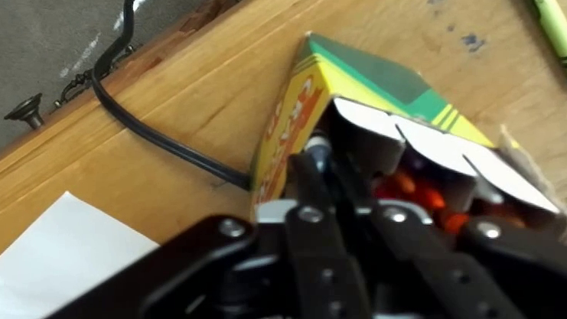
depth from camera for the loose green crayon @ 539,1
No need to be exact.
10 inches.
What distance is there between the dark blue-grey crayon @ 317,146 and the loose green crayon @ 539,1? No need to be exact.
5 inches.
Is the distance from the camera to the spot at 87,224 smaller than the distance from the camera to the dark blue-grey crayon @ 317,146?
No.
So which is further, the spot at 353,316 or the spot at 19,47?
The spot at 19,47.
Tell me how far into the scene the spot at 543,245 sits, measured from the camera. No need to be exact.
5 inches.
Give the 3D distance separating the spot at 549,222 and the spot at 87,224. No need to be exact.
7 inches.
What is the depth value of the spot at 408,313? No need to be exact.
4 inches.
